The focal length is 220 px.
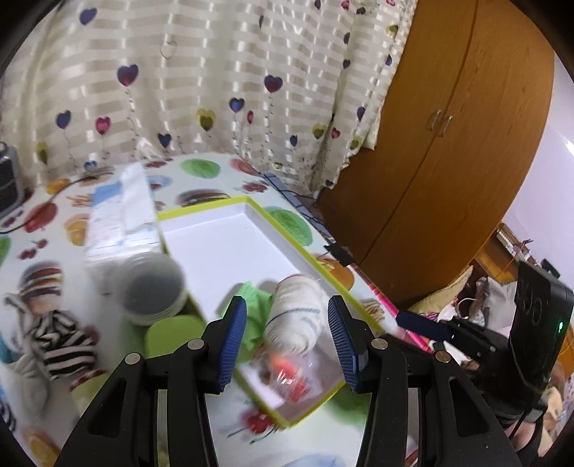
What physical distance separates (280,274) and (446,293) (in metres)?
0.827

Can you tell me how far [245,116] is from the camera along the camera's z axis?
0.598 m

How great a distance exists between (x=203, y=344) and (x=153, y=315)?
0.307ft

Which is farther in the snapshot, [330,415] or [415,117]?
[415,117]

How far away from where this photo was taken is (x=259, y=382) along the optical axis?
0.176 meters

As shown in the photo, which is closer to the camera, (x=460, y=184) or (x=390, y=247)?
(x=460, y=184)

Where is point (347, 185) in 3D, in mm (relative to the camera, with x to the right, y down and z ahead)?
(297, -283, 1024)

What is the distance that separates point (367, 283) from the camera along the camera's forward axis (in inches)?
12.80

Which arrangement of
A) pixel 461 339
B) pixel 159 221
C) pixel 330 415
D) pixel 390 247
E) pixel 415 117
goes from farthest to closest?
pixel 390 247 > pixel 415 117 > pixel 159 221 > pixel 330 415 > pixel 461 339

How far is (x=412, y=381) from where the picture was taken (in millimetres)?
62

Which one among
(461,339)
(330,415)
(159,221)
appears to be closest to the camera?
(461,339)

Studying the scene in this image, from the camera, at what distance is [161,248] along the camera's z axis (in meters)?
0.198

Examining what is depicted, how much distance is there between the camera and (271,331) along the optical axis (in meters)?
0.165

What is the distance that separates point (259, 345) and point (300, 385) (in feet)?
0.177

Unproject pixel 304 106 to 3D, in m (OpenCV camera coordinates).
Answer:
(0.067, -0.513, 0.713)

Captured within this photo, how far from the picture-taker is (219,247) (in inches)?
11.45

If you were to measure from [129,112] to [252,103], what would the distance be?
0.388 meters

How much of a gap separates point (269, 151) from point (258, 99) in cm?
22.1

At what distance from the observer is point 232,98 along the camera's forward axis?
1.684 feet

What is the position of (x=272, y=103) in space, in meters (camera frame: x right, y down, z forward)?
(-0.048, -0.483, 0.654)

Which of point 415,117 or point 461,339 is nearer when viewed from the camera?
point 461,339

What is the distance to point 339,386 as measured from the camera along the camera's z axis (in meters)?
0.166

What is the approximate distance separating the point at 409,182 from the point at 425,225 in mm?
188
